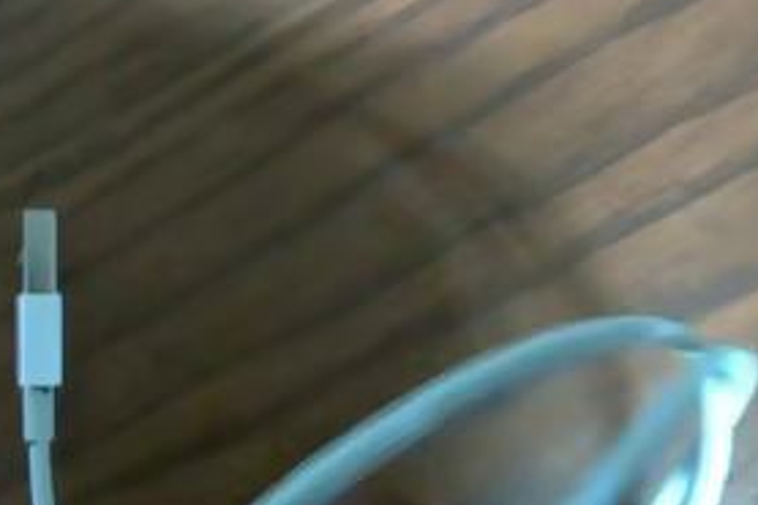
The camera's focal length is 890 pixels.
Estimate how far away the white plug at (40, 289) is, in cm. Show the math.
Actual size ~ 2.8 cm
Edges: (40, 211), (40, 388)
Size in pixels = 388 - 211 = 177 px
Depth = focal length * actual size / size in pixels = 890 * 2.8 / 177 = 14.1 cm
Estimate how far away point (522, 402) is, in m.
0.14
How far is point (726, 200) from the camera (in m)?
0.15
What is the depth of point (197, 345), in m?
0.14
